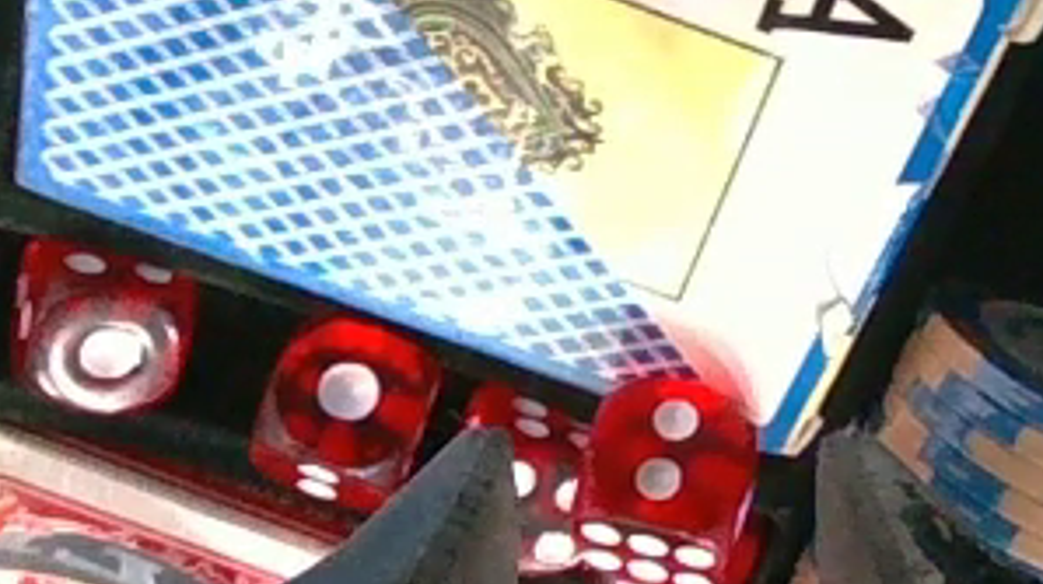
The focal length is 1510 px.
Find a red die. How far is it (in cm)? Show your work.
Pixel: (103, 309)
Edge pixels: (15, 311), (188, 354)
Apparent size = sqrt((188 - 15)**2 + (354 - 311)**2) = 178 px
Physical size ~ 2.0 cm
Depth = focal length * physical size / apparent size = 1510 * 2.0 / 178 = 17.0 cm
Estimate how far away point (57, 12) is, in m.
0.150
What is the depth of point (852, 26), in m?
0.137
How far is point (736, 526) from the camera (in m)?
0.171
